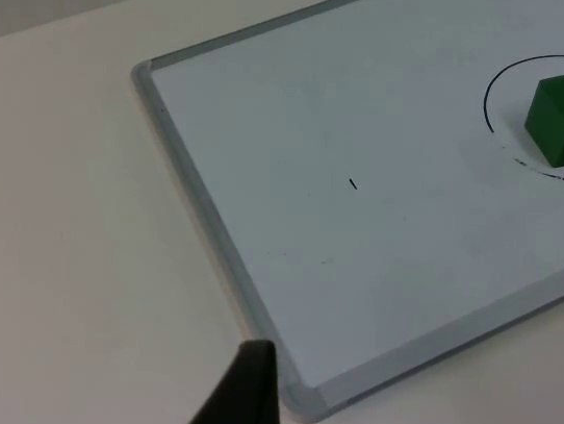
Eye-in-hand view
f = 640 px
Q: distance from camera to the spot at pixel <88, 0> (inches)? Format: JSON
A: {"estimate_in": 28.1}
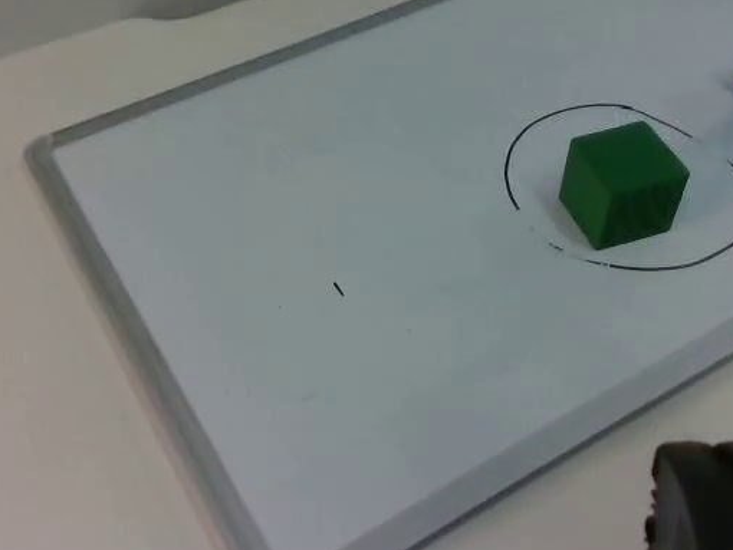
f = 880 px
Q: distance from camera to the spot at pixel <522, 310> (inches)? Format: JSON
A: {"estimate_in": 19.8}
